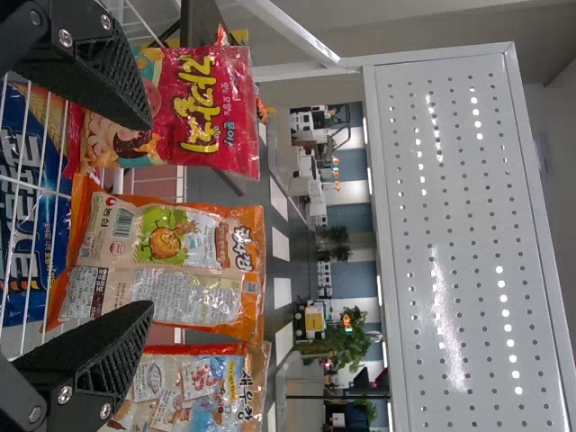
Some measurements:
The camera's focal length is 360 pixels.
Work out whether the spot at pixel (x=283, y=70) or the orange bag @ (x=162, y=256) is the more distant one.
Answer: The spot at pixel (x=283, y=70)
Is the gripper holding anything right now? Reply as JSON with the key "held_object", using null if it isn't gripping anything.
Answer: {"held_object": null}
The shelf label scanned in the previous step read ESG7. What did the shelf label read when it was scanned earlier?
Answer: The shelf label read ESG7.
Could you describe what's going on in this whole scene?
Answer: The view is turned on its side and shows a black two-fingered gripper open in front of a wire rack of snack bags with Korean lettering. A pale metal panel full of small holes takes up the other side of the picture. Behind the rack is a room with some green plants and a striped wall.
Give the 3D distance separating the orange bag @ (x=162, y=256) and the perforated panel @ (x=468, y=243). In cm, please.
Answer: 34.2 cm
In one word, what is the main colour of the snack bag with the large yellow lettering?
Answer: Red
